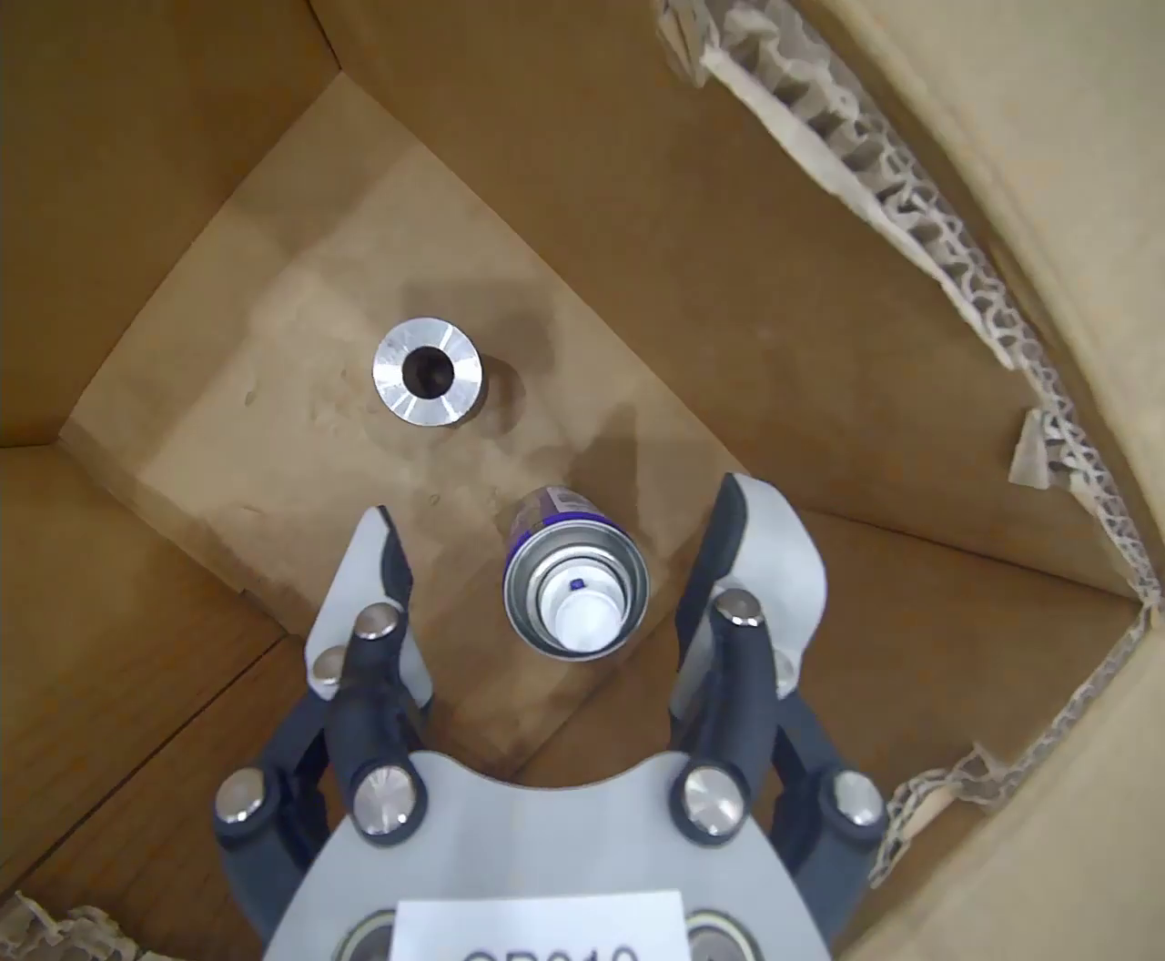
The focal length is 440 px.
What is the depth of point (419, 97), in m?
0.152
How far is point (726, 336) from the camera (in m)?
0.135
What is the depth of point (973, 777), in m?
0.090
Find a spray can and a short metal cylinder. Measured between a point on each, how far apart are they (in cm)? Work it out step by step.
Spray can: pixel (576, 585), depth ≈ 11.5 cm
Short metal cylinder: pixel (426, 369), depth ≈ 16.7 cm
Gap in the image plane ≈ 9.0 cm
Depth gap = 16.7 − 11.5 = 5.2 cm
Total distance = √(gap in the image plane² + depth gap²) = √(9.0² + 5.2²) = 10.4 cm
